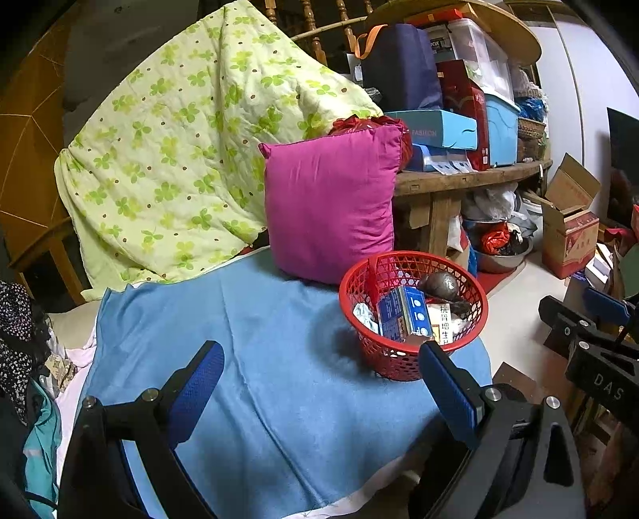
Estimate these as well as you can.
measured distance the spot at (x=284, y=262) to the green clover quilt located at (x=180, y=152)	0.771 m
measured distance the spot at (x=457, y=322) to the spot at (x=438, y=436)	0.197 m
measured distance the spot at (x=318, y=341) to the spot at (x=158, y=303)	0.571 m
measured distance the spot at (x=183, y=238) to the spot at (x=407, y=130)	0.914 m
depth of the spot at (x=318, y=341)	0.472 m
the green clover quilt located at (x=180, y=152) distance to camera	0.873 m
